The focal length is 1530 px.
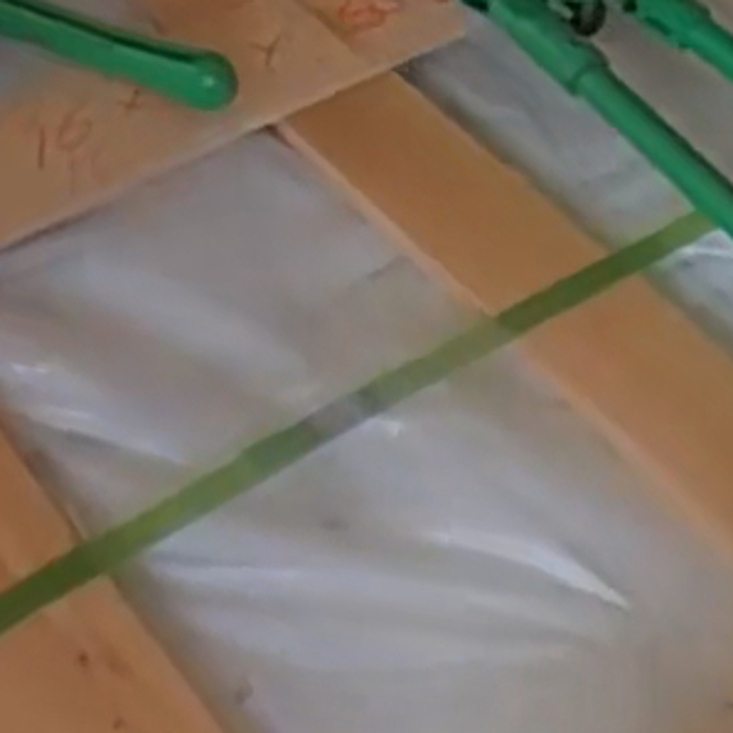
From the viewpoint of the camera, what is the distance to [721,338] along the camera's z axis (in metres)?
0.784

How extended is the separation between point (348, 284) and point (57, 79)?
0.205 metres

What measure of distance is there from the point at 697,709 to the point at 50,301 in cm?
35.0

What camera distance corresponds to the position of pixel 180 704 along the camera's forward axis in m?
0.608

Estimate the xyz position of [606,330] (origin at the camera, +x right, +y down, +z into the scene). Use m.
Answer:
(0.117, -0.018, 0.763)

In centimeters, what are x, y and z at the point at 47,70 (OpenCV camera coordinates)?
(-17.5, -16.3, 82.4)

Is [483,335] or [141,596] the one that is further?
[483,335]

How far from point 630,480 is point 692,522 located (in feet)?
0.106

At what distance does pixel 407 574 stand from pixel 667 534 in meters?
0.120

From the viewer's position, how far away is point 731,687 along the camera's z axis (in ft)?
2.103

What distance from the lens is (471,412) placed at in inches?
28.09

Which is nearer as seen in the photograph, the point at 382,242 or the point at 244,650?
the point at 244,650

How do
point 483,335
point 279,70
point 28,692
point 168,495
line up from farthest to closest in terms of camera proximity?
1. point 279,70
2. point 483,335
3. point 168,495
4. point 28,692

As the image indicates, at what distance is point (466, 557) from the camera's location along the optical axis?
2.200 ft

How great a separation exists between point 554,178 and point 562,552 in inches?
9.66

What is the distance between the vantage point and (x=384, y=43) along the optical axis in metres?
0.859

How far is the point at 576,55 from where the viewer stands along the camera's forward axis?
820 mm

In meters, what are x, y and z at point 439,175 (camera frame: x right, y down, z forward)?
(0.039, -0.104, 0.831)

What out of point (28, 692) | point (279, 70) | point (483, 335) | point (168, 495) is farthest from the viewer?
point (279, 70)

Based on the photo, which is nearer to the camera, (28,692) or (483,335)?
(28,692)

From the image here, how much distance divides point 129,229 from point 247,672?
25.6cm

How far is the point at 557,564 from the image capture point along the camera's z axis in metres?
0.674

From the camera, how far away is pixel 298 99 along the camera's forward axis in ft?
2.733
